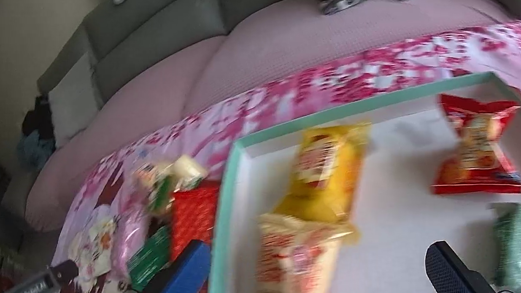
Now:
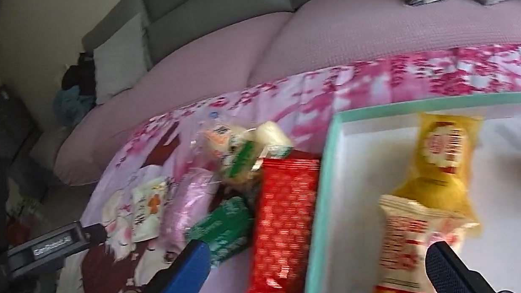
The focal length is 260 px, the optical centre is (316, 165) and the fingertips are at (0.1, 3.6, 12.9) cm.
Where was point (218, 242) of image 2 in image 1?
[149, 268]
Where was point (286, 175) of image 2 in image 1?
[192, 204]
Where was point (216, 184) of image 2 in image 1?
[148, 217]
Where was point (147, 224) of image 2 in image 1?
[102, 260]
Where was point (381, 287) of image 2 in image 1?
out of view
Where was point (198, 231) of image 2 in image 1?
[136, 260]
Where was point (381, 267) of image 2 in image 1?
[257, 280]
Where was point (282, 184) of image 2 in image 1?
[189, 213]
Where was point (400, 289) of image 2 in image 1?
out of view
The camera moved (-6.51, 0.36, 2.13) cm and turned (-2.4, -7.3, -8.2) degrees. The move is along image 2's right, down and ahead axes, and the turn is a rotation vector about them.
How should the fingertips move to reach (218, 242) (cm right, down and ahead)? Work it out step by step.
In image 1: (149, 268)
Lens distortion: too large to triangulate
Depth ≈ 20.9 cm
Right of the camera ≈ -8.6 cm
Down from the camera ≈ 6.7 cm
From the fingertips = (right, down, depth) - fingertips = (-8.6, 6.7, 20.9) - (0.1, 3.6, 12.9) = (-8.7, 3.1, 8.0) cm
Is that point where the fingertips would close? no
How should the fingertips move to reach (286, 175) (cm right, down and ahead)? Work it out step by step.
In image 1: (192, 204)
Lens distortion: too large to triangulate
Depth ≈ 21.3 cm
Right of the camera = (x - centre x) × depth / focal length = (286 - 316) × 21.3 / 260 = -2.5 cm
Down from the camera = (y - centre y) × depth / focal length = (175 - 165) × 21.3 / 260 = 0.8 cm
From the fingertips = (right, down, depth) - fingertips = (-2.5, 0.8, 21.3) - (0.1, 3.6, 12.9) = (-2.6, -2.8, 8.4) cm
Is that point where the fingertips would close? no
